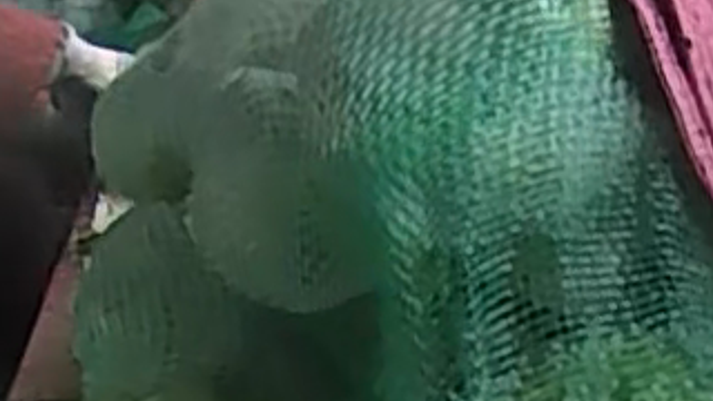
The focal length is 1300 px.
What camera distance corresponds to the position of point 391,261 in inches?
25.87

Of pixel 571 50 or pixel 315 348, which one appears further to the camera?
pixel 315 348

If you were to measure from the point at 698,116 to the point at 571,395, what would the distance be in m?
0.171

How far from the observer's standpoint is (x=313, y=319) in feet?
2.819

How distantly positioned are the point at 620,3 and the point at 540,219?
12.7 cm

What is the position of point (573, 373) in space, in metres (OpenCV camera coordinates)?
(0.105, 0.084, 0.627)

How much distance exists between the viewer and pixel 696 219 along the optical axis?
67.4 cm

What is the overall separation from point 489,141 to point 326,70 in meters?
0.104

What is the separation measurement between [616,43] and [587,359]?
169mm

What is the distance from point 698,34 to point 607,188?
103 millimetres

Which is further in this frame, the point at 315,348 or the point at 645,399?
the point at 315,348

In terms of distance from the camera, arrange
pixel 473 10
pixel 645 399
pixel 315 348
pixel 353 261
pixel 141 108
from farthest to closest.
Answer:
pixel 141 108
pixel 315 348
pixel 353 261
pixel 473 10
pixel 645 399

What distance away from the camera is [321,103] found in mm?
699

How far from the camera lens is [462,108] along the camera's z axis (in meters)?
0.662

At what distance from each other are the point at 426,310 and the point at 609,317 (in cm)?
9.0

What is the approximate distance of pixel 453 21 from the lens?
67.2 centimetres

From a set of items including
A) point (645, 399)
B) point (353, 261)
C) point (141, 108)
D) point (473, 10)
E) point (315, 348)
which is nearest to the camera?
point (645, 399)

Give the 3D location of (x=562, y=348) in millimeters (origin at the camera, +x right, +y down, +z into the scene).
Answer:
(100, 72, 631)

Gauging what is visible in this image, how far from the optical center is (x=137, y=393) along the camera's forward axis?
90.8cm

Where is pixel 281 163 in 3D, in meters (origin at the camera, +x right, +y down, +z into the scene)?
(-0.046, -0.023, 0.804)

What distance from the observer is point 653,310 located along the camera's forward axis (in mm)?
638

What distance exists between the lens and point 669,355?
0.625 m

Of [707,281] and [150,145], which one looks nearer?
[707,281]
